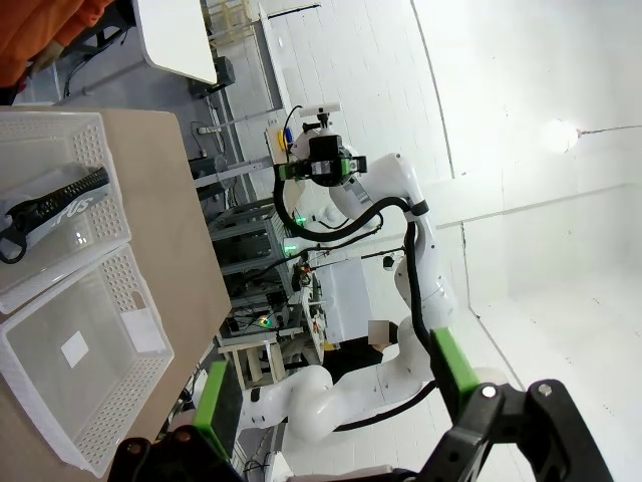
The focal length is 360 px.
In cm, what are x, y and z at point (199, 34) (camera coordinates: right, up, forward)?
(-47.1, 81.2, 118.0)

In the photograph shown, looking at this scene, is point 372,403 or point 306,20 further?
point 306,20

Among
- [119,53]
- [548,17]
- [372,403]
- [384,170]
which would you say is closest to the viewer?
[384,170]

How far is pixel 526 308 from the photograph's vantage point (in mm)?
3804

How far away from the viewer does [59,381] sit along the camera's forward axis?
37.6 centimetres

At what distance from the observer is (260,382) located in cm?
304.7

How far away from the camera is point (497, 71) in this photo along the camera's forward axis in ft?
10.89

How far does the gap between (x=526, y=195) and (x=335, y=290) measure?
8.856 feet

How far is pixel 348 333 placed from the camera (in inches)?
98.43

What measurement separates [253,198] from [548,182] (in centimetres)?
340.8

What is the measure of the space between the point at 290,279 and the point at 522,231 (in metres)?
2.89

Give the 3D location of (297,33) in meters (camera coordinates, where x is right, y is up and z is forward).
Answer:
(-0.257, 2.242, 3.390)

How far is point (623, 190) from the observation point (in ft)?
11.48

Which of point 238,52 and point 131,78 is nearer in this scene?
point 131,78

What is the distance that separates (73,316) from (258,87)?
3535 mm

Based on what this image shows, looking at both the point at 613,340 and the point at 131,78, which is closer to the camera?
the point at 131,78

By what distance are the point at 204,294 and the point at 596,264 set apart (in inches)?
193.57

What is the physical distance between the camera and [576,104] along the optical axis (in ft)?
10.77

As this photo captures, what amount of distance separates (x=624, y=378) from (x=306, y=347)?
2.89 meters

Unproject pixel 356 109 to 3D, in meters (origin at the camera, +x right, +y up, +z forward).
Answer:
(0.363, 1.424, 3.617)

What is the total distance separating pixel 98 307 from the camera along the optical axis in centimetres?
50.3

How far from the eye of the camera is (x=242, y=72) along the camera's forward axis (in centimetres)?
345.4

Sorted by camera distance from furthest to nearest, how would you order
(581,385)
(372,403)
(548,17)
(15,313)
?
1. (548,17)
2. (581,385)
3. (372,403)
4. (15,313)
